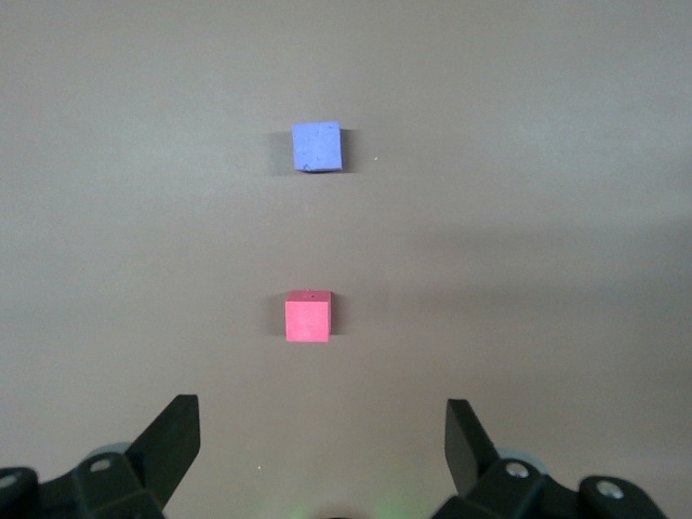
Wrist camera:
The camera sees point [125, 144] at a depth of 23.7 inches.
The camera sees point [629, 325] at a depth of 25.3 inches.
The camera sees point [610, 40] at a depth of 22.4 inches.
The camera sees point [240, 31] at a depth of 22.6 inches.
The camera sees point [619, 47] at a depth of 22.5 inches.
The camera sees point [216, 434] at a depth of 27.0 inches.
